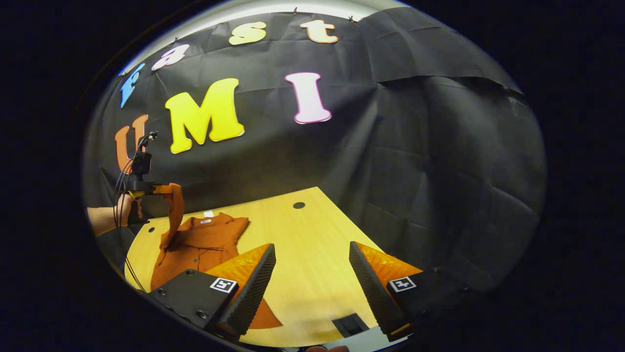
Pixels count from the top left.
d(the surface at column 201, row 161, the surface at column 425, row 178): 0.996 metres
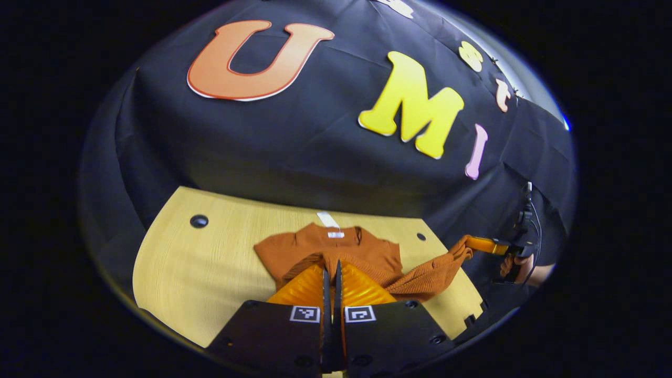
d(the surface at column 369, row 114, the surface at column 430, row 170): 0.329 metres
